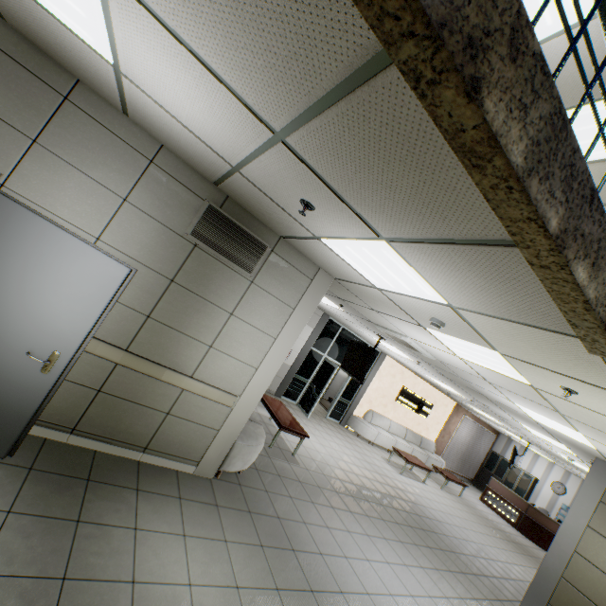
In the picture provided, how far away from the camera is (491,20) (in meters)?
0.79

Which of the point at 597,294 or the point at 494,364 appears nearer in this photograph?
the point at 597,294

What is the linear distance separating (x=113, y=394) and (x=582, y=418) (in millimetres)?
5624

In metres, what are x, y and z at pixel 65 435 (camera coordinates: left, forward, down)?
(2.60, 3.32, 1.45)

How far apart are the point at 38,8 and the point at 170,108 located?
0.93 metres

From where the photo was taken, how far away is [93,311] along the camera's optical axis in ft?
9.20

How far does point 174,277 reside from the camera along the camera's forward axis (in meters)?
3.50

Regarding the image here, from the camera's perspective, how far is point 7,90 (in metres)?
2.61

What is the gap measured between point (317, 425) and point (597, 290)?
944 centimetres

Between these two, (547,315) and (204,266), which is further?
(204,266)

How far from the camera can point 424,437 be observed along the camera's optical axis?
14156 mm

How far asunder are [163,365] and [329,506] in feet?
13.1

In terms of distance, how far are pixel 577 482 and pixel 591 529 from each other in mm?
12525

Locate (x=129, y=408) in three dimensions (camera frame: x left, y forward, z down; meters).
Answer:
(2.05, 3.57, 1.24)

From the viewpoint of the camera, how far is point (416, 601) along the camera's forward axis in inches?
168

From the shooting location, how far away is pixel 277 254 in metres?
4.00

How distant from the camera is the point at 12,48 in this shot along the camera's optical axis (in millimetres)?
2578

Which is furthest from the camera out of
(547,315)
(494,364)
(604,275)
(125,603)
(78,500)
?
(494,364)

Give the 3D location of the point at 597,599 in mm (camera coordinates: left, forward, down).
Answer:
(-4829, 4961, 4860)

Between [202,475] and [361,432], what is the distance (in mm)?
8567

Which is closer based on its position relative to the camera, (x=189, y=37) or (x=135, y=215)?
(x=189, y=37)

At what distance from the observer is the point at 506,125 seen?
0.90 m

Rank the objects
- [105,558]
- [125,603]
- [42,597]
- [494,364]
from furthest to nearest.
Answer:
[494,364] → [105,558] → [125,603] → [42,597]
